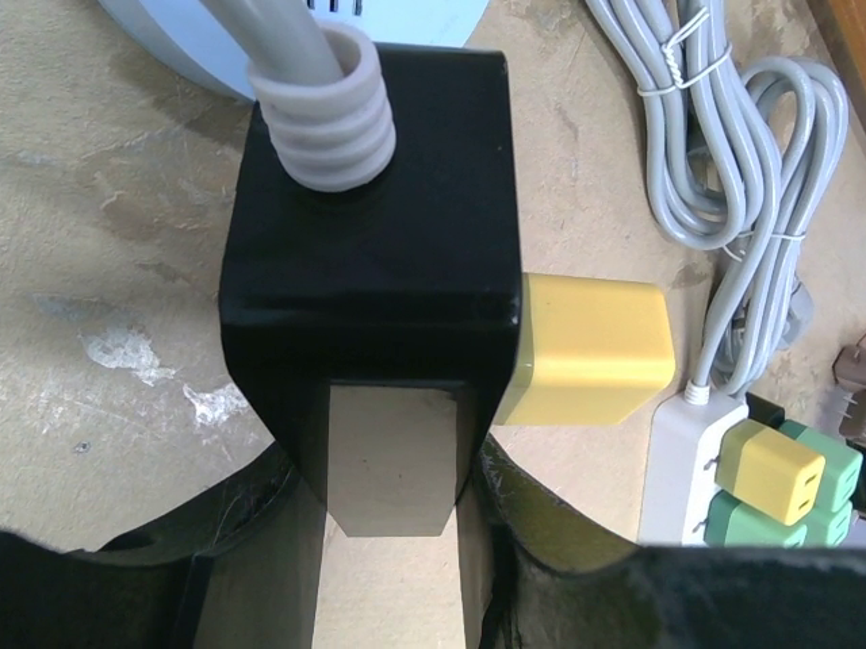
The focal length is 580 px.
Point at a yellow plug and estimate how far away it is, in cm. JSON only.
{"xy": [596, 348], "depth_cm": 12.3}
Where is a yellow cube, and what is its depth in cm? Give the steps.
Location: (771, 467)
Opposite edges: (749, 505), (787, 436)
Apparent span = √((787 − 749)² + (505 − 436)²) = 79 px
True span ≈ 4.4 cm
Distance from the camera = focal length × true span ÷ apparent span = 580 × 4.4 ÷ 79 = 32.3 cm
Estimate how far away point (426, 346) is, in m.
0.07
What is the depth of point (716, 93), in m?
0.22
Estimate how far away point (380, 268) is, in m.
0.07
